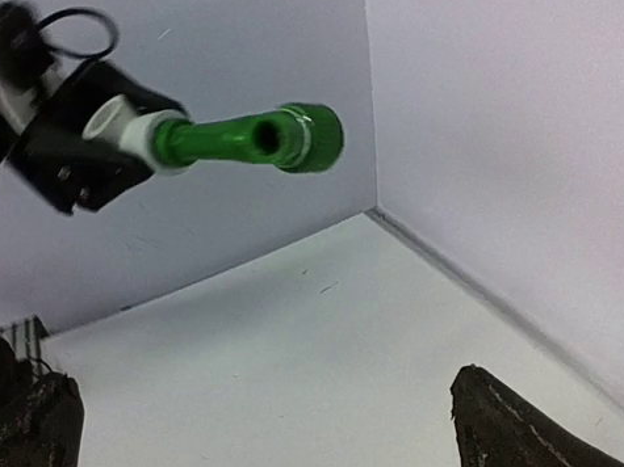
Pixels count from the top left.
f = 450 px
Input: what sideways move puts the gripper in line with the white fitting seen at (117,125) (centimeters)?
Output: left by 8.7
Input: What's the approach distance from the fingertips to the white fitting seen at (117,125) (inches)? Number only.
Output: 7.1
